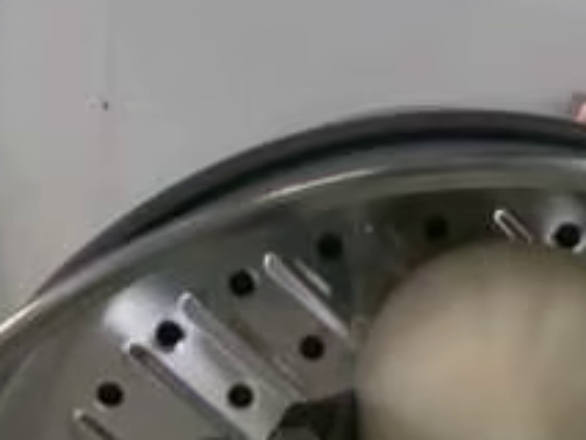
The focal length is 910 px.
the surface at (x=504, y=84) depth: 323 mm
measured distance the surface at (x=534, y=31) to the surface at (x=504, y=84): 22 mm
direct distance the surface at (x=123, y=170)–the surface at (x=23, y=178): 34 mm
